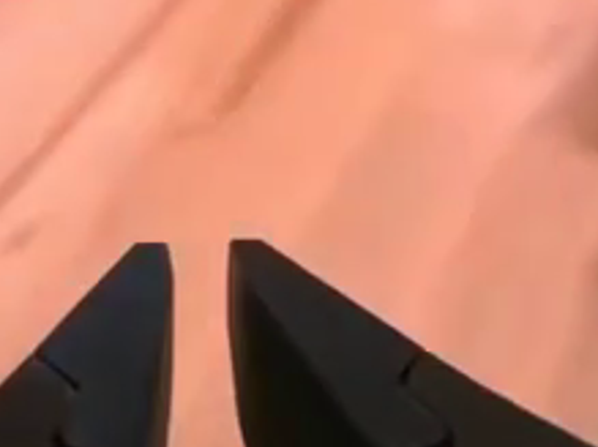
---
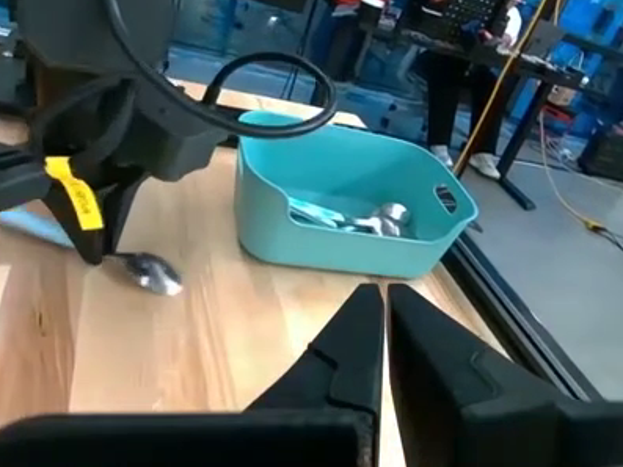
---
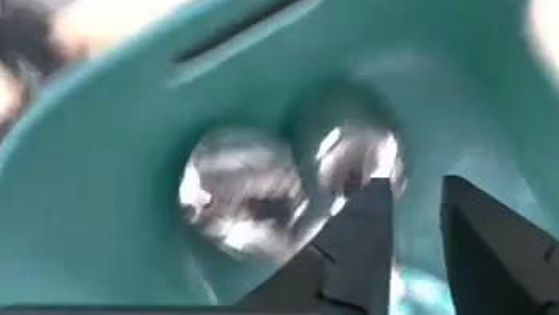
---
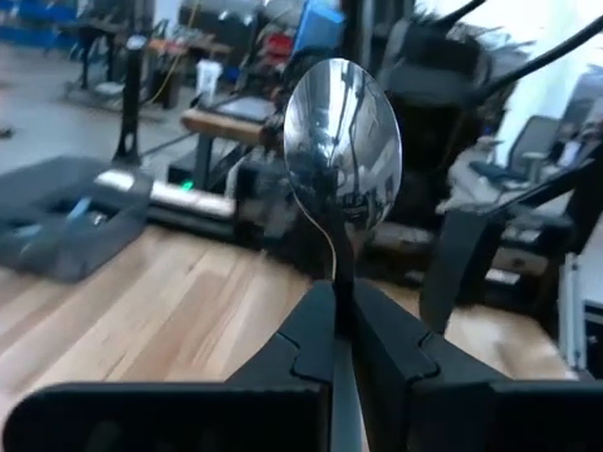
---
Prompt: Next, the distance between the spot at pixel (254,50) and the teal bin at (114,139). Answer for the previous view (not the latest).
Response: About 3.9 centimeters

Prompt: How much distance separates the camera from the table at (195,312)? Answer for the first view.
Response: About 29.0 centimeters

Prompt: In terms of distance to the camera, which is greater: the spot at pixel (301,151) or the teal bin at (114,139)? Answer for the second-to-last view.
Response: The spot at pixel (301,151)

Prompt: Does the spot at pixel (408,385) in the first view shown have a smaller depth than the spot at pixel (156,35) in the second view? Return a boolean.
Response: True

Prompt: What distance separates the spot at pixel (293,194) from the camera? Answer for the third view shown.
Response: About 16.4 centimeters

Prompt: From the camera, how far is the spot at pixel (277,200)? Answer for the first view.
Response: About 31.6 centimeters

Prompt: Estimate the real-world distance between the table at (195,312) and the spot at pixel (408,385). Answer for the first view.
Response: About 22.2 centimeters

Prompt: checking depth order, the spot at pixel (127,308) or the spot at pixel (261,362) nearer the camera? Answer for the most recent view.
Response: The spot at pixel (261,362)

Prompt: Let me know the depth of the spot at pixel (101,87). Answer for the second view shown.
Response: About 28.1 centimeters

